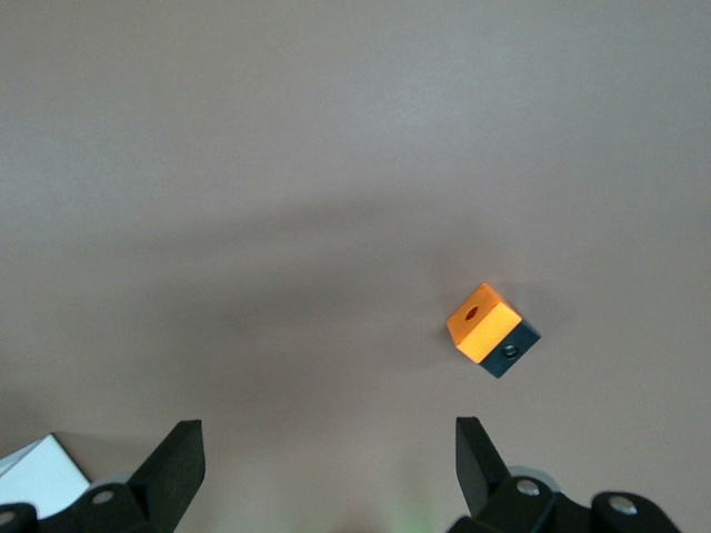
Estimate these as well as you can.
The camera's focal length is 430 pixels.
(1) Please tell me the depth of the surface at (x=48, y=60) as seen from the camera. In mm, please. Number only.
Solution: 484
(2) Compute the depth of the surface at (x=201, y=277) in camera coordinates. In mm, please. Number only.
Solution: 549
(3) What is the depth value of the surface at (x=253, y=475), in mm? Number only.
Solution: 631
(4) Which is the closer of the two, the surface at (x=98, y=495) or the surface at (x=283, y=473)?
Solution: surface at (x=98, y=495)
